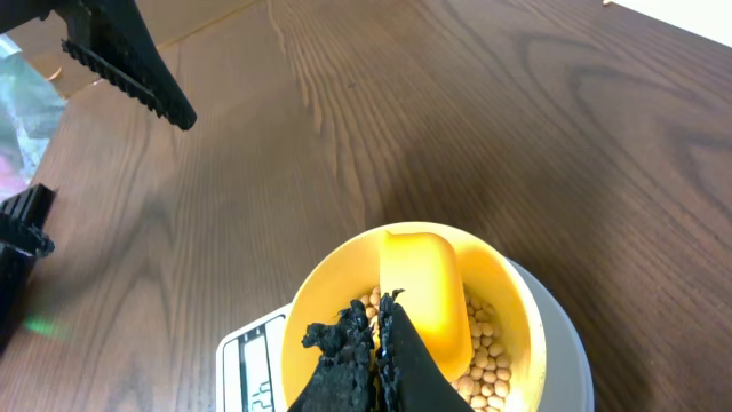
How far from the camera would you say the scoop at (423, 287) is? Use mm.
144 mm

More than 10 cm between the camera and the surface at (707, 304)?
yes

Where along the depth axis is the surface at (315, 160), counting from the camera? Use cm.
39.1 cm

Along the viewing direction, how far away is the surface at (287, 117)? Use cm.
46.0 cm

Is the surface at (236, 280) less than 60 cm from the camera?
yes

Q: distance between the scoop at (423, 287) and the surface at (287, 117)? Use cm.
36.4 cm

